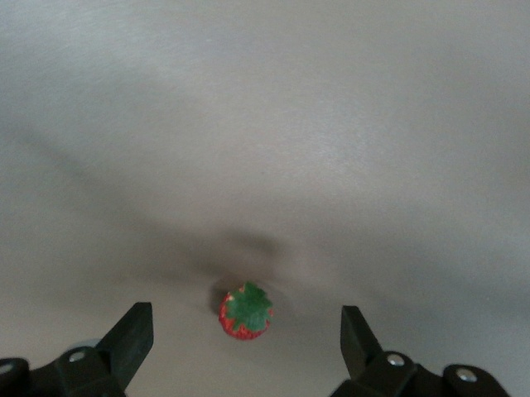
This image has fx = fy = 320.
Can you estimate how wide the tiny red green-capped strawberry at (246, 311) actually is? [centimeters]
About 3.0 cm, judging by the image.

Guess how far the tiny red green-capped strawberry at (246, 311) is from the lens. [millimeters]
I'd estimate 179 mm.

